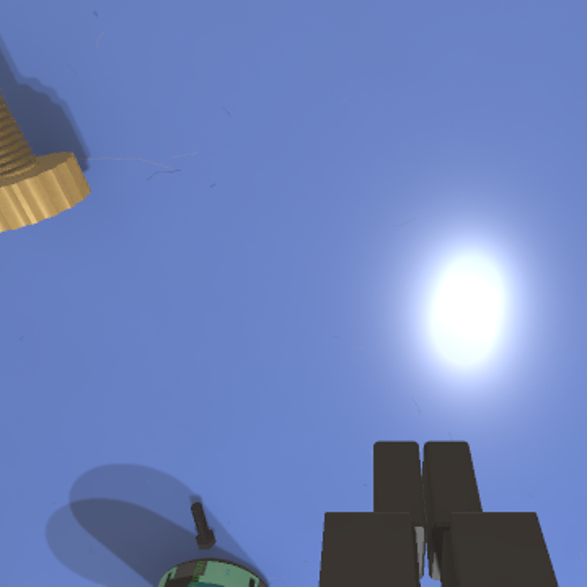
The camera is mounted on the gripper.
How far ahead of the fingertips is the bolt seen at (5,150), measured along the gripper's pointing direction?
Approximately 10.9cm

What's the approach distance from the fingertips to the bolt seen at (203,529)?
Approximately 13.4cm

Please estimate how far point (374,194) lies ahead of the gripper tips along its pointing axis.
Approximately 13.1cm

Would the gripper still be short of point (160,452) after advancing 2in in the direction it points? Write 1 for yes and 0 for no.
1

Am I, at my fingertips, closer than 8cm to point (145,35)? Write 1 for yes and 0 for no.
0

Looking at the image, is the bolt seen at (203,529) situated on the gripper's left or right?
Left

